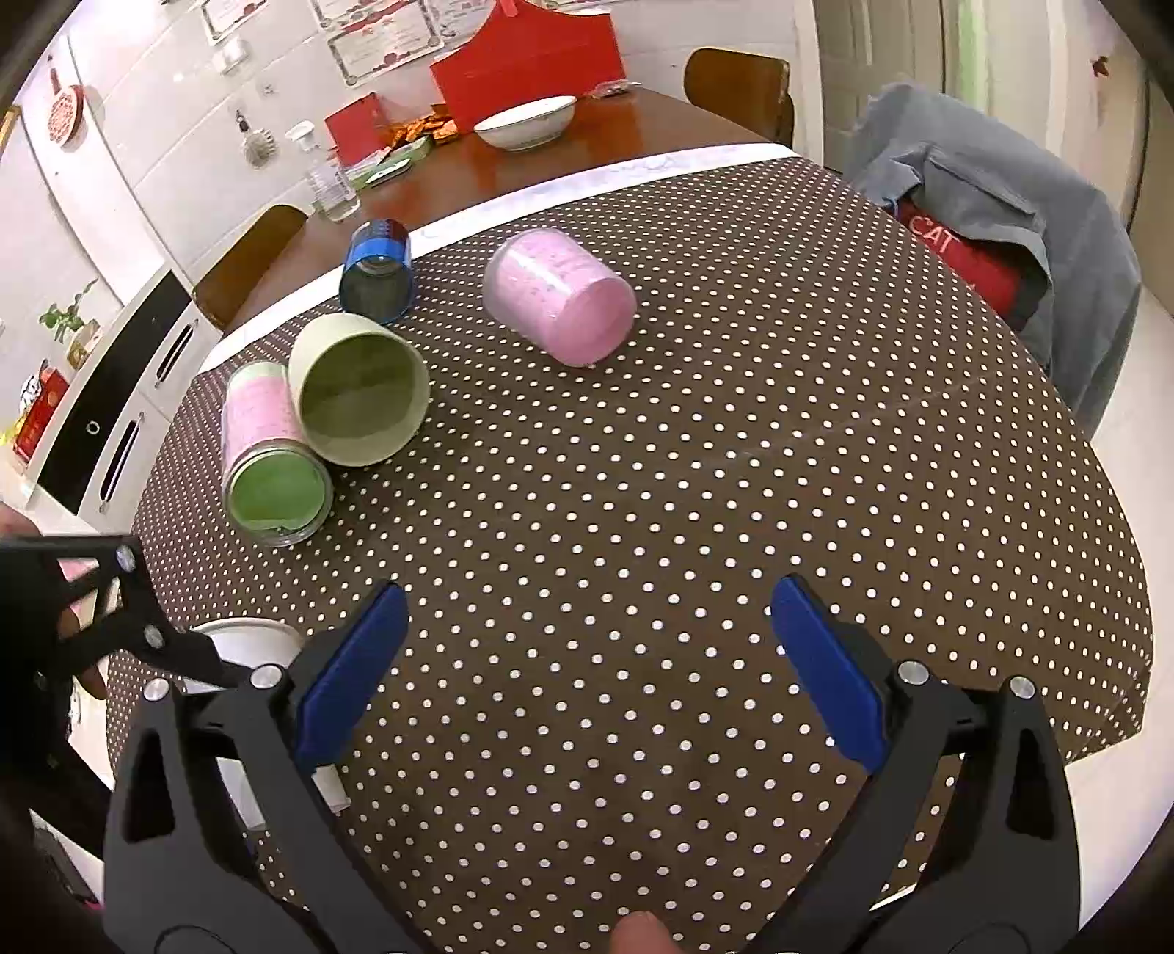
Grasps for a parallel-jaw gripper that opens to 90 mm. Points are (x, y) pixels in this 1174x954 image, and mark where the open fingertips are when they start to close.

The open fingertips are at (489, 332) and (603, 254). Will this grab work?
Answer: Yes

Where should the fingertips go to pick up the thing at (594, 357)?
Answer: [[487, 335], [616, 266]]

